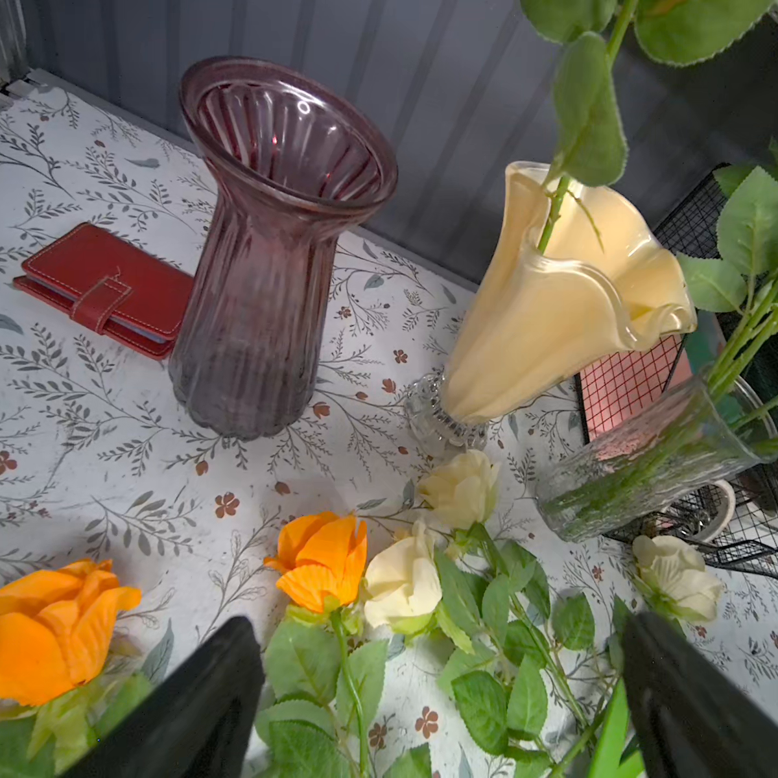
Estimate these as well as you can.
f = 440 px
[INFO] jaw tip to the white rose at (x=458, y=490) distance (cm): 24.8
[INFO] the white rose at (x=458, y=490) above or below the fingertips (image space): above
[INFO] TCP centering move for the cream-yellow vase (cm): right: 8.6 and up: 1.9
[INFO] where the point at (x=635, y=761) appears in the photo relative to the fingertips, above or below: below
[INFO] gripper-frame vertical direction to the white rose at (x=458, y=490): down
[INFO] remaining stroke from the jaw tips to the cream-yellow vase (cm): 17.5
